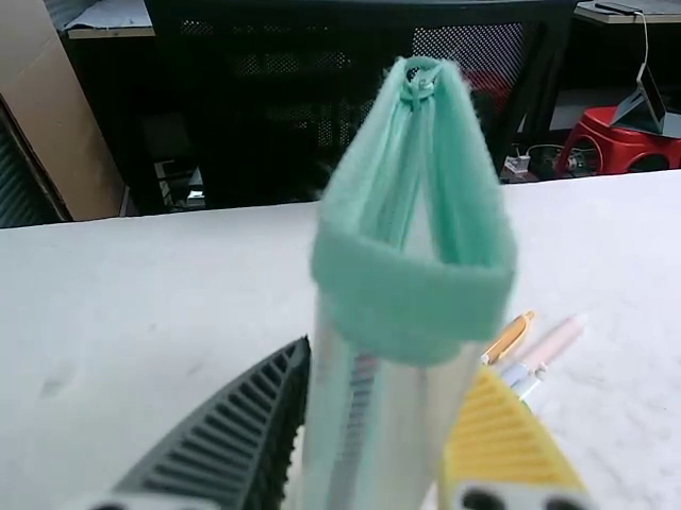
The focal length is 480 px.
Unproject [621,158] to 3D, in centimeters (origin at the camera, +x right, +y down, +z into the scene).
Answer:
(92.7, -31.7, 158.9)

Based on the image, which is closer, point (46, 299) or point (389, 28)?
point (46, 299)

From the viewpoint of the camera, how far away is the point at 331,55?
20.35 inches

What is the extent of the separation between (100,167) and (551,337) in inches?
45.64

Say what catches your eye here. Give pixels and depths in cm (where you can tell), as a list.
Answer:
- pouch (410, 276)
- white bench (139, 320): 35.6 cm

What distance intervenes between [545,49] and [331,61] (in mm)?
252

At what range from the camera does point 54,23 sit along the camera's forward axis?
1138mm

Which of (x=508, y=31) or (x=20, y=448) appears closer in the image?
(x=20, y=448)

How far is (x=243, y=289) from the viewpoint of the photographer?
1.262 ft

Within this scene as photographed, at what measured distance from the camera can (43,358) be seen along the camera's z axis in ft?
1.07

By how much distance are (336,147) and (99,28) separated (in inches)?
38.70

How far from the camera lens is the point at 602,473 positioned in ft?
0.85

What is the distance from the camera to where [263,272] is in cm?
40.3

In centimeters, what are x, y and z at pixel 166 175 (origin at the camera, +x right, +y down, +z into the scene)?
(-60.3, -27.4, 166.6)

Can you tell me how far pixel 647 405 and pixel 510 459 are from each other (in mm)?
261

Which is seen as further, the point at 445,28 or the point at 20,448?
the point at 445,28

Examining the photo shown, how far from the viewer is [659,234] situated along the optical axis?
452 millimetres

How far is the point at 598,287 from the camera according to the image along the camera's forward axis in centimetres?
38.9
